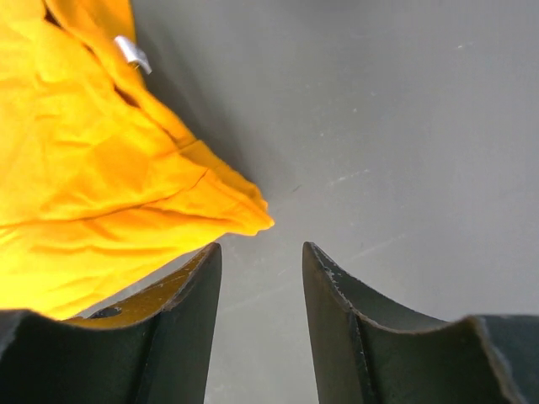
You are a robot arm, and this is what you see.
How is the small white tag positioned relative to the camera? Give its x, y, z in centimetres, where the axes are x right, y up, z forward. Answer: [-7.0, 7.7, 16.8]
